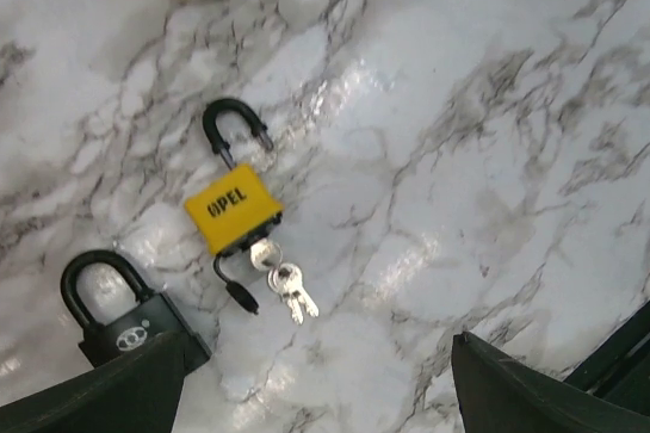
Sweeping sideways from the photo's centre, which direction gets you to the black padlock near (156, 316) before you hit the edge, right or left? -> left
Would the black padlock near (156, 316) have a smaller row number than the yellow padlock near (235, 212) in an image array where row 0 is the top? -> no
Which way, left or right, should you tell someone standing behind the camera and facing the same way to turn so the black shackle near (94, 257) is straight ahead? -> left
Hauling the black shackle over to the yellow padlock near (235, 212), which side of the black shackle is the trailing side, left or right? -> left
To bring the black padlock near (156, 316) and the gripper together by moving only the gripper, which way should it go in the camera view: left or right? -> left
